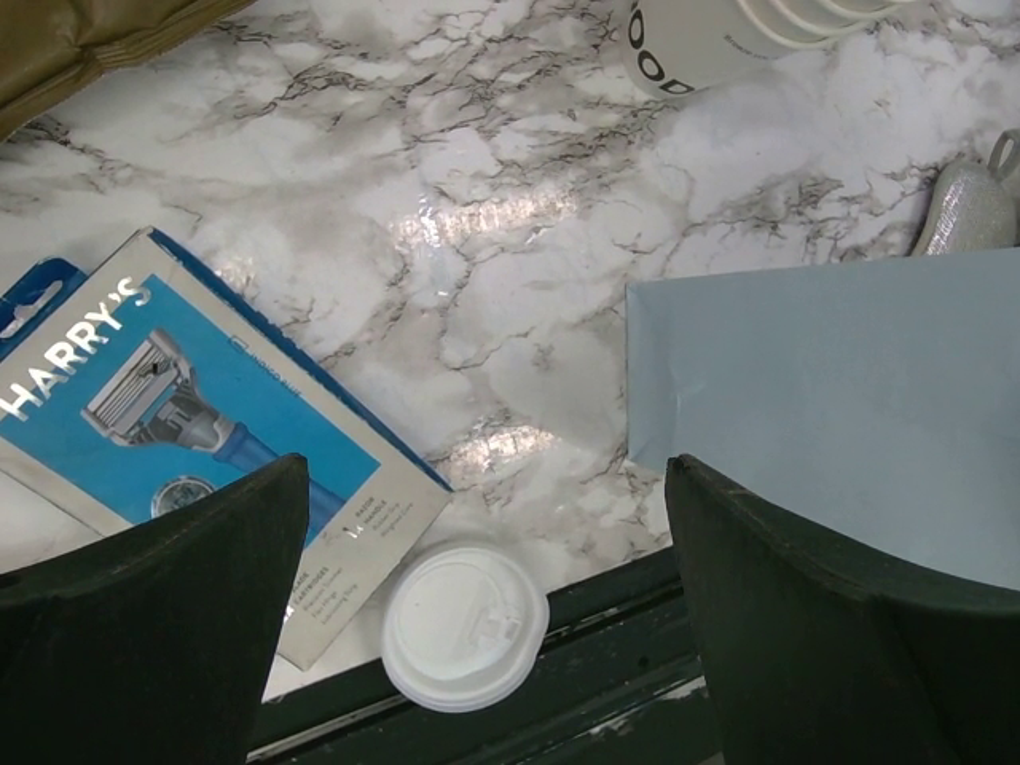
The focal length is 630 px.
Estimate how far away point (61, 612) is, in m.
0.07
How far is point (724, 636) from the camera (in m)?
0.11
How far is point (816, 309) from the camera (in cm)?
22.7
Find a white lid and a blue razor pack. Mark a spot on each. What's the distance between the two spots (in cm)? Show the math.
White lid: pixel (466, 625), depth ~ 35.0 cm
Blue razor pack: pixel (150, 389), depth ~ 27.3 cm
Offset across the image ~ 18.8 cm
Depth offset = 35.0 - 27.3 = 7.7 cm
Distance = sqrt(offset across the image**2 + depth offset**2) = sqrt(18.8**2 + 7.7**2) = 20.3 cm
